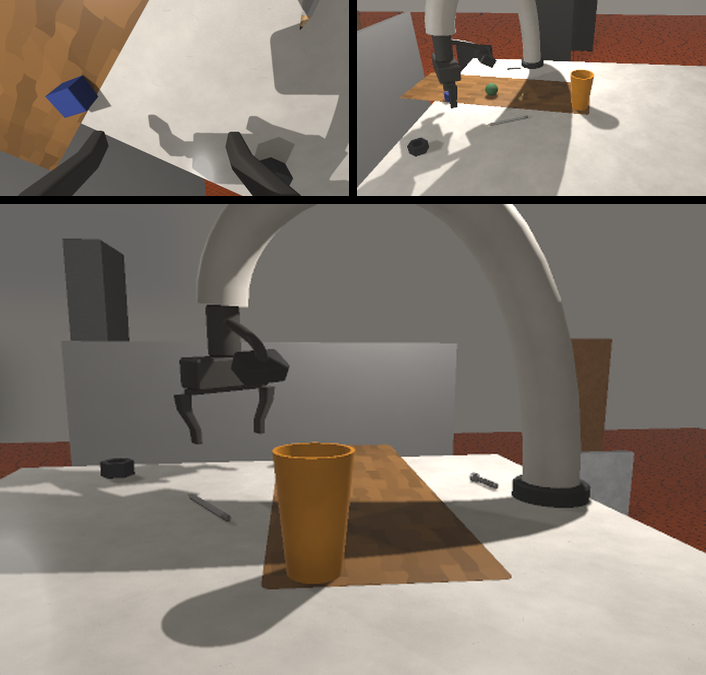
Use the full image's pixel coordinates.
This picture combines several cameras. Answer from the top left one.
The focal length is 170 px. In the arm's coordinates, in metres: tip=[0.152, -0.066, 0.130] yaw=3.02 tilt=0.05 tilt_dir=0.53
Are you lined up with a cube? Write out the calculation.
Cube: at (72, 97)
Spot straight below the gripper: (171, 100)
Error right in the picture: about -0.083 m
Error up in the picture: about 0.018 m
Picture right, in the arm's axes = (cos(yaw), sin(yaw)) = (cos(3.02), sin(3.02)) = (-0.993, 0.121)
Picture up, in the arm's axes = (-sin(yaw), cos(yaw)) = (-0.121, -0.993)
Move = error right * picture right + error up * picture up = -0.083 * (-0.993, 0.121) + 0.018 * (-0.121, -0.993) = (0.080, -0.028) m
New position = tip + move = (0.152, -0.066) + (0.080, -0.028) = (0.232, -0.094) m
Length of the move = sqrt(0.080^2 + (-0.028)^2) = 0.085 m
Lined up (within 0.02 m)? 0.085 >= 0.02, so no
